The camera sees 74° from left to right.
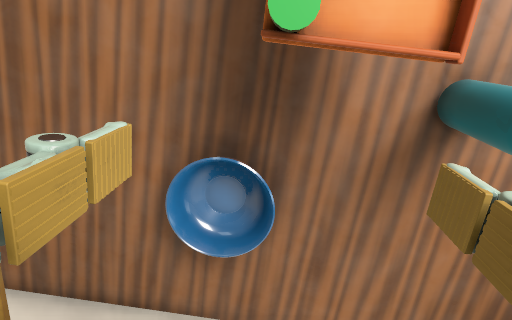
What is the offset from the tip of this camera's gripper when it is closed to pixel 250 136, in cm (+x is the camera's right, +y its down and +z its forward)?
(-2.1, -3.4, 22.3)

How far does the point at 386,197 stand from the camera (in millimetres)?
435

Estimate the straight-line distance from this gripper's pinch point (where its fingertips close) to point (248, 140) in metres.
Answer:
0.228

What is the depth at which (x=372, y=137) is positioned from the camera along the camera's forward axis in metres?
0.412

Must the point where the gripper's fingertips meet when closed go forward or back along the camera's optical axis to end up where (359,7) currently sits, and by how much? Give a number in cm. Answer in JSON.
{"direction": "forward", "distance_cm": 4.8}

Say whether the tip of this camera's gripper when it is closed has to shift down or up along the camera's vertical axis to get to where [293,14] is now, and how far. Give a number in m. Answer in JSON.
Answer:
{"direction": "up", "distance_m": 0.099}

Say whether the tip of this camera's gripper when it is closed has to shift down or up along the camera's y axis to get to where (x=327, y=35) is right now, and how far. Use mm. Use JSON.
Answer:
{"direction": "up", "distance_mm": 98}

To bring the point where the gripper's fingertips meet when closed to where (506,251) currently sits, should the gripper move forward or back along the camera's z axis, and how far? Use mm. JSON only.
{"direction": "back", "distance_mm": 64}

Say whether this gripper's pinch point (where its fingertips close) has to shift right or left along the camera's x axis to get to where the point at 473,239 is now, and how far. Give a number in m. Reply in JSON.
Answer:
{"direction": "right", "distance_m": 0.087}

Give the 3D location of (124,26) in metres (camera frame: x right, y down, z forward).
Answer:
(-0.151, -0.154, 0.392)

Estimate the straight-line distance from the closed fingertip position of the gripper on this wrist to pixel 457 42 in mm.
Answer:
159

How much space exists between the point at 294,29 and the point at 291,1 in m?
0.017

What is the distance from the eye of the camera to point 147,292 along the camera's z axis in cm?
50.7

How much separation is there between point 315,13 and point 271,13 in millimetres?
28

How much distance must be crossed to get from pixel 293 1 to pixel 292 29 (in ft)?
0.055

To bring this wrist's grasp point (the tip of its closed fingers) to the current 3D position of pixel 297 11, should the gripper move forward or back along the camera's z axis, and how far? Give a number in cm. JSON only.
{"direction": "forward", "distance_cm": 2.0}

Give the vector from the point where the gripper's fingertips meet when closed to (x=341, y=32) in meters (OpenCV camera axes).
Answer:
(0.049, -0.100, 0.054)

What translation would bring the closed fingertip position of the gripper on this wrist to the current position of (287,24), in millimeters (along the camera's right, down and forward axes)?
(6, -94, 23)

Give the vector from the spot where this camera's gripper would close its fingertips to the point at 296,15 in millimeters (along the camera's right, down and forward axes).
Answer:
(12, -99, 21)

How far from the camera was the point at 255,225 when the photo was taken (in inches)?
17.07
